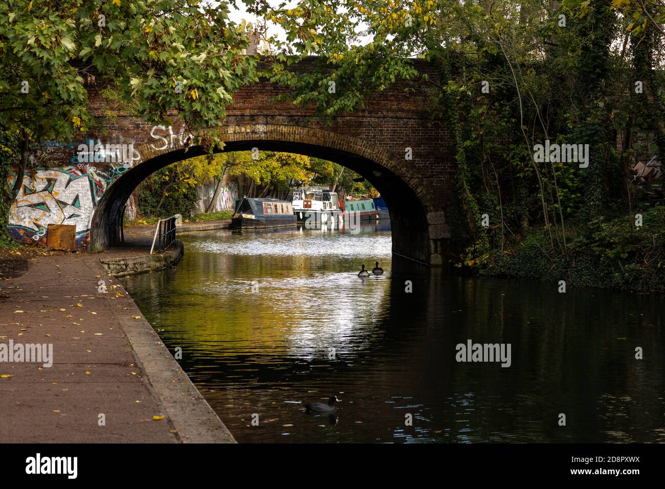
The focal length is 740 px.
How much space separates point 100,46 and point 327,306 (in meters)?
6.30

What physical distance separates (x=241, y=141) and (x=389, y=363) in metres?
10.6

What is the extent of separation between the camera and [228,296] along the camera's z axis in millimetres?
14609

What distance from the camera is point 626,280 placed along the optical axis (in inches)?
564

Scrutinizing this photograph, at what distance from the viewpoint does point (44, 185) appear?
1808cm

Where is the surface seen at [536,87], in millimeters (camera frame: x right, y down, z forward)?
(4579, -3533, 16703)

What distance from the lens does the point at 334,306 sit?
13.3 meters

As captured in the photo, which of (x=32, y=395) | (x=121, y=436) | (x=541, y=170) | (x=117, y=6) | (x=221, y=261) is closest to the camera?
(x=121, y=436)

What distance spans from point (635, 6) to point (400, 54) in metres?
7.38

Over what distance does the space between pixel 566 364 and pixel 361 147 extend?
34.1 ft

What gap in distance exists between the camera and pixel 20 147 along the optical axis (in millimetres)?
17672

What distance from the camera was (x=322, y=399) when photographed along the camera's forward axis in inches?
283

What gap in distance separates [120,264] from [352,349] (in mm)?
8899

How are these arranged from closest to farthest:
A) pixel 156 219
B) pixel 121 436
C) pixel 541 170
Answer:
pixel 121 436, pixel 541 170, pixel 156 219

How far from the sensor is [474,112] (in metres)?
17.1

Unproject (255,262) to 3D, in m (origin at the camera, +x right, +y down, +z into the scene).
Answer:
(-2.27, 0.54, 21.97)

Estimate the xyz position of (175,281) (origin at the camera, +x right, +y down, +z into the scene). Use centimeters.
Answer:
(-351, 83, 1666)

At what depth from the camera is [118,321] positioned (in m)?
8.78

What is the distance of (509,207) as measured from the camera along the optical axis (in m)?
17.8

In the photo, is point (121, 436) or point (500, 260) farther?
point (500, 260)

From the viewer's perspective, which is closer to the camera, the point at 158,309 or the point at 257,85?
the point at 158,309

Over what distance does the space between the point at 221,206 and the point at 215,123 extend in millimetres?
39335

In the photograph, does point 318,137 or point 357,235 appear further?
point 357,235
